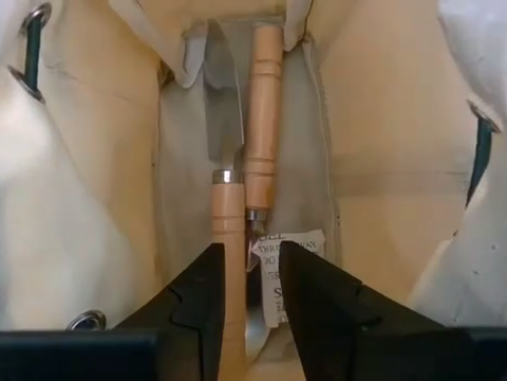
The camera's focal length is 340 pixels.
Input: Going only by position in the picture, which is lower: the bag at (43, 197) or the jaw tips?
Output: the jaw tips
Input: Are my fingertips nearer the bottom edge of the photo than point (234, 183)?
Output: yes
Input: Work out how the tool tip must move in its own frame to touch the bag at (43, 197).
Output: 1.8 in left, 1.2 in up, 1.2 in back
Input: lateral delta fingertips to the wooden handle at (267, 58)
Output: 0.5 in right
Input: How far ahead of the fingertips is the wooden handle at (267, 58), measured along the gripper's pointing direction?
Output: 3.1 in
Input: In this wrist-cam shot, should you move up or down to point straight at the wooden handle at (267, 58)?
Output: up
